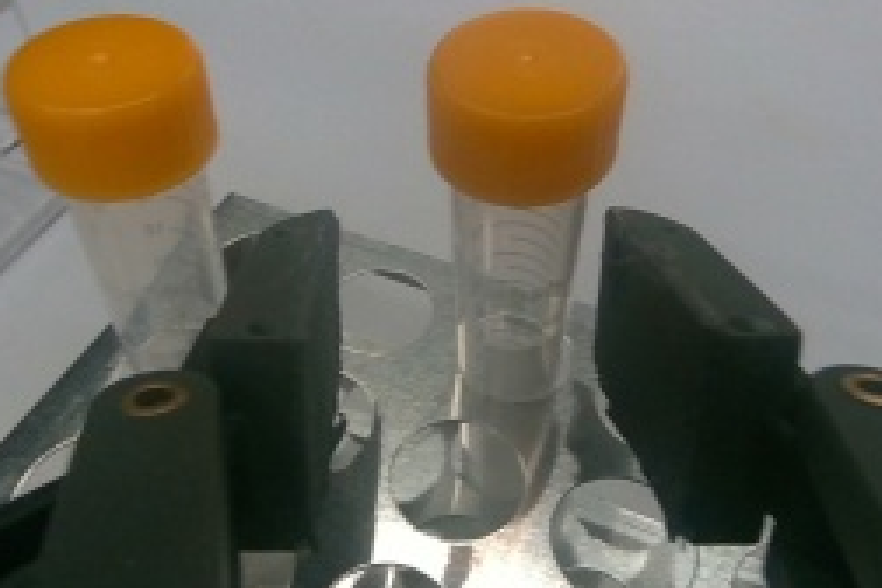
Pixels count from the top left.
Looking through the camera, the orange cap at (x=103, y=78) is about 8cm away.
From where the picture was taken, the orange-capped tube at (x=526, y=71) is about 8cm away.
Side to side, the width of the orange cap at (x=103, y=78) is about 2cm.
